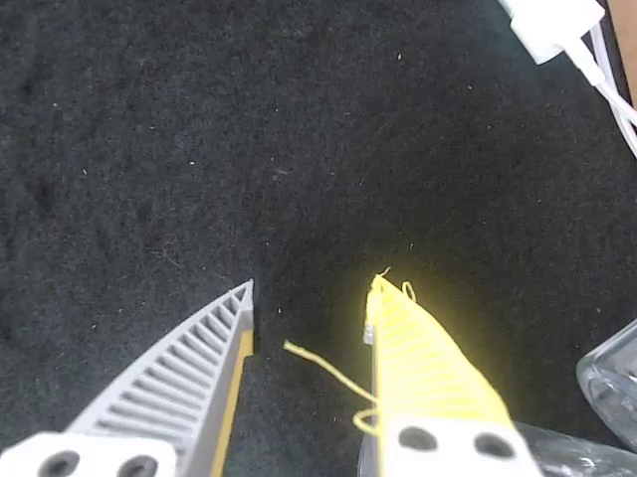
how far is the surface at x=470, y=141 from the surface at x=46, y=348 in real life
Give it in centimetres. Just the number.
15.8
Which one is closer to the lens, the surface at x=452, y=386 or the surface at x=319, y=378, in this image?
surface at x=452, y=386
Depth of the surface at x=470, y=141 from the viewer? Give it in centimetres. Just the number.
16.2
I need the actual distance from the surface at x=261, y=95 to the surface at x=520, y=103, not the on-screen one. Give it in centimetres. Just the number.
9.3
